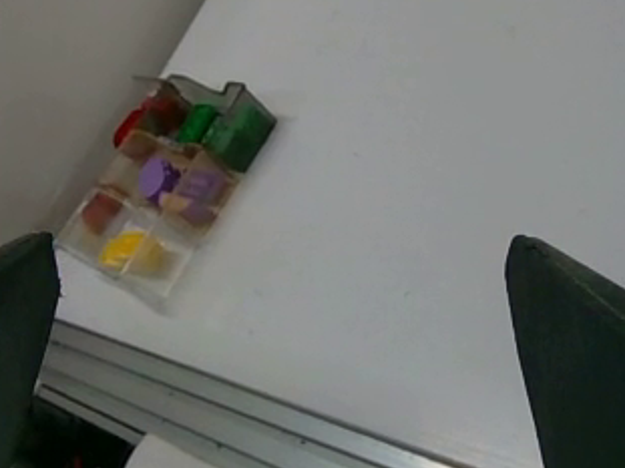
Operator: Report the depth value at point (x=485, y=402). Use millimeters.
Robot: Around 550 millimeters.
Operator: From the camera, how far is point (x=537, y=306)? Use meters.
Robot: Its depth is about 0.131 meters.
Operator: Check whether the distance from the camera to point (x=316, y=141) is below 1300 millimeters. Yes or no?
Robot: yes
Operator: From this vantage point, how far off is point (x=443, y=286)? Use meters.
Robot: Point (x=443, y=286) sits about 0.619 meters away.
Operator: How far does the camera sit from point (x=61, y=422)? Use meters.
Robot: 0.790 meters or so.
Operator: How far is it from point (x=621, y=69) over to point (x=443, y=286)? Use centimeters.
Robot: Around 22.4 centimeters.
